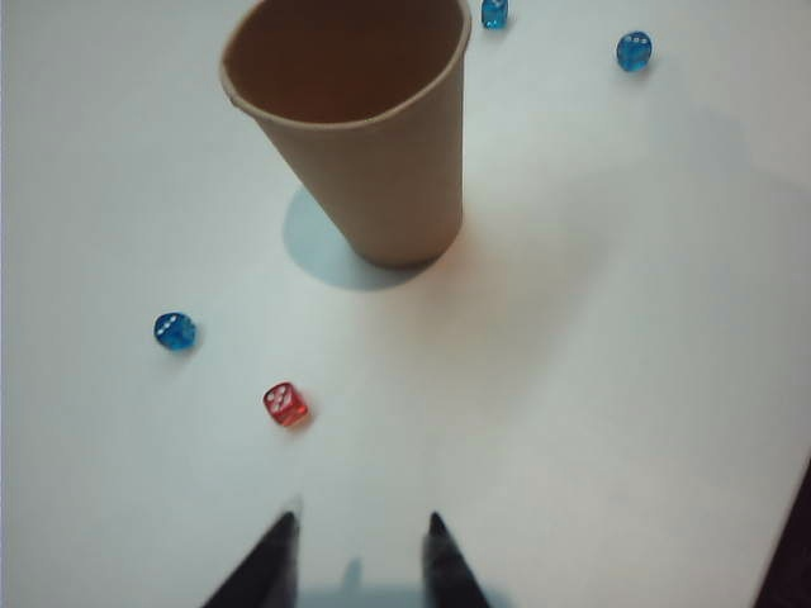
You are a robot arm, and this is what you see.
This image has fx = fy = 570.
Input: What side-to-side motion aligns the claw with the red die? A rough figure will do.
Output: Left: 0.04 m
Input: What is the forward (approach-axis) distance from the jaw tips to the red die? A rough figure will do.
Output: 0.10 m
